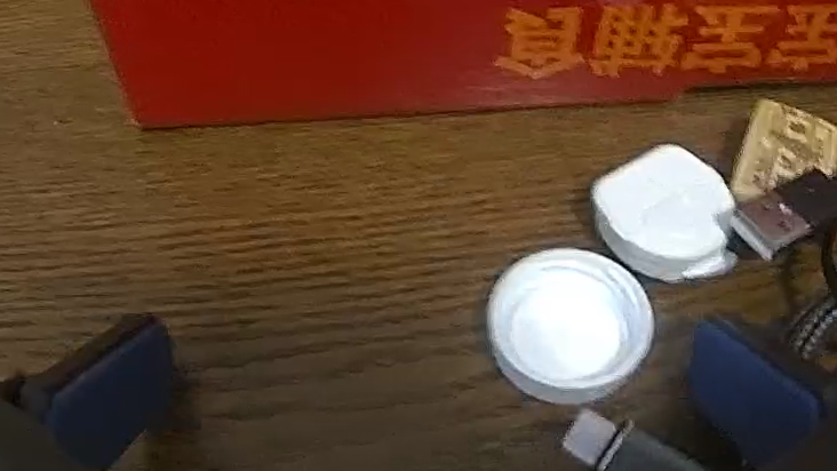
<question>Which direction, right or left, would a camera pan that heads toward the grey USB adapter seen at 637,454?</question>
<answer>right</answer>
<question>With y measured upward from the image's bottom edge, which of the grey USB adapter seen at 637,454 or the white lid seen at 570,322 comes first when sorting by y descending?</question>
<answer>the white lid</answer>
<question>Should a rope on the grey USB adapter seen at 637,454 be pulled rightwards to centre it in the frame?</question>
<answer>no</answer>
